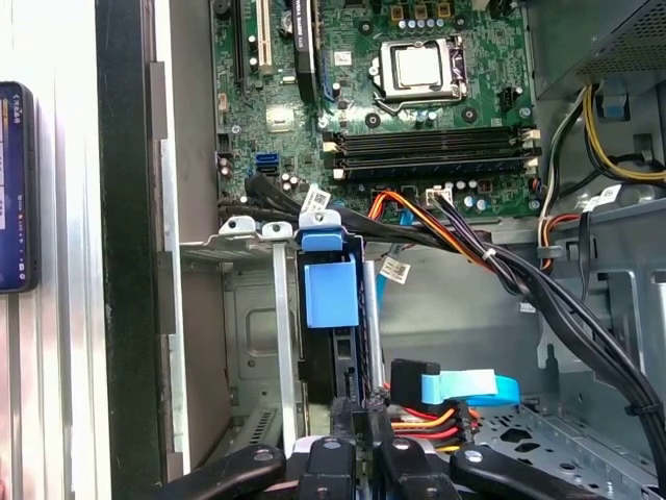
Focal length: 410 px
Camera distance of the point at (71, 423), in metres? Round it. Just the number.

0.32

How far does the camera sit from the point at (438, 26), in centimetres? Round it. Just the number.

32

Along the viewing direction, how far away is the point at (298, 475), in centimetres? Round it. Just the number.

11

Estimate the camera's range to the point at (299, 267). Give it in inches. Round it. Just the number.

7

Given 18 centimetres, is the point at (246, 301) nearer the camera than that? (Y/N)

N

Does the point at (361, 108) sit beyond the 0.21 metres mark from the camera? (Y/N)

Y

